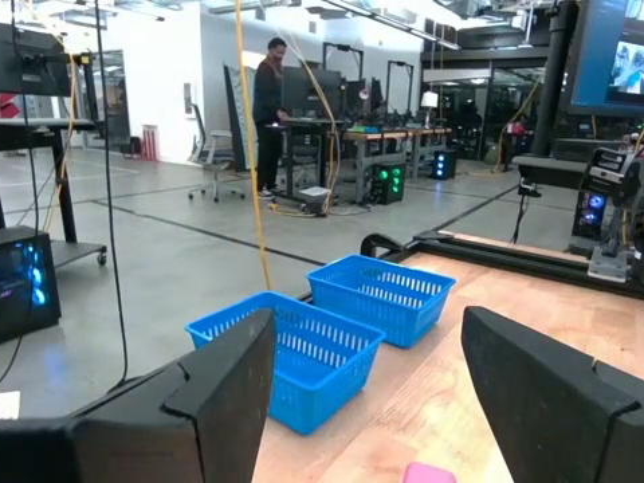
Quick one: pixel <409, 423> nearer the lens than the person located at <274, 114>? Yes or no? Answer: yes
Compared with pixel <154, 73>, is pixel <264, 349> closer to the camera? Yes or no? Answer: yes
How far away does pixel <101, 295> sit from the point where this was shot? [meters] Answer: around 2.57 m
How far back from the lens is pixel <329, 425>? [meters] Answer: around 0.35 m
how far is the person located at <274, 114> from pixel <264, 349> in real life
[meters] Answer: around 4.67 m
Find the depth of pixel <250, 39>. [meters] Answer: around 5.51 m
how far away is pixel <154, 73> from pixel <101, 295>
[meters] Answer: around 4.46 m
